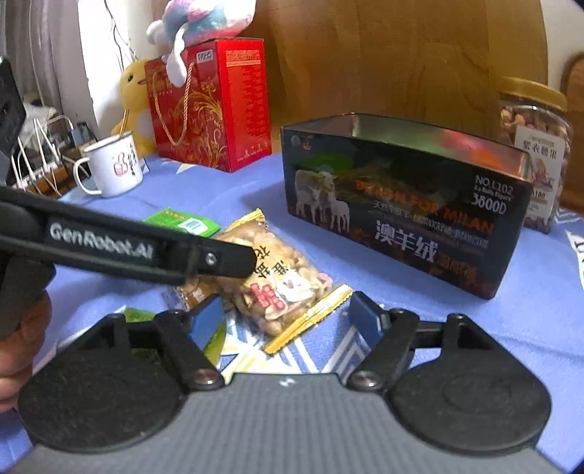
Give the depth of the point at x=374, y=83 relative to the camera.
(A) 32.7 centimetres
(B) 17.0 centimetres
=> (A) 32.7 centimetres
Give the depth of the point at x=378, y=245 relative to the camera.
(A) 9.4 centimetres
(B) 20.0 centimetres
=> (B) 20.0 centimetres
Give the depth of the point at x=482, y=236 relative to the camera.
(A) 13.3 centimetres
(B) 8.5 centimetres
=> (A) 13.3 centimetres
Give the depth of the point at x=358, y=25 relative to the camera.
(A) 40.7 centimetres
(B) 28.4 centimetres
=> (B) 28.4 centimetres
Give the depth of the point at x=71, y=138 relative to the camera.
(A) 12.8 centimetres
(B) 55.3 centimetres
(C) 26.6 centimetres
(D) 115.2 centimetres
=> (B) 55.3 centimetres
Give the depth of the point at x=253, y=185 relative to the camera.
(A) 9.6 centimetres
(B) 31.7 centimetres
(C) 5.3 centimetres
(D) 17.5 centimetres
=> (B) 31.7 centimetres
For the log: distance between the point at x=71, y=138 and the point at x=378, y=245?
(A) 80.9 centimetres
(B) 177.0 centimetres
=> (A) 80.9 centimetres
